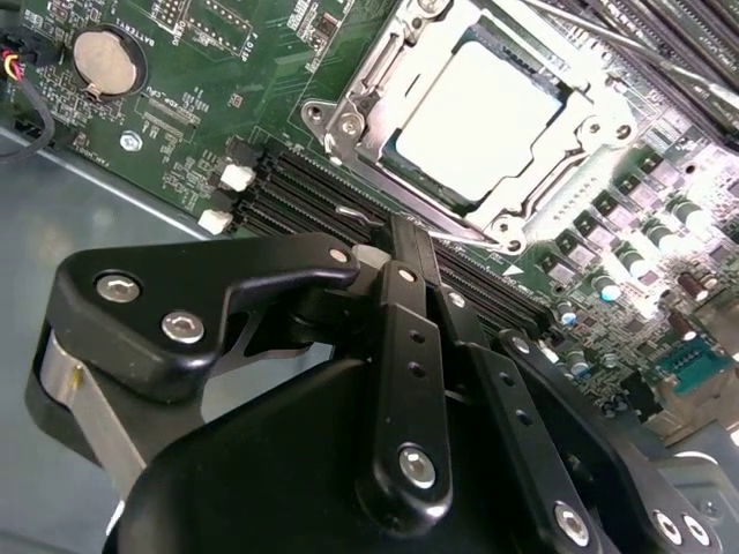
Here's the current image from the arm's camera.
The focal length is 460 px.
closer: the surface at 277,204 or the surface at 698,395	the surface at 277,204
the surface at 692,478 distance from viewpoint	182 millimetres
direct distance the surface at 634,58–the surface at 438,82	64 millimetres
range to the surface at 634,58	146 millimetres
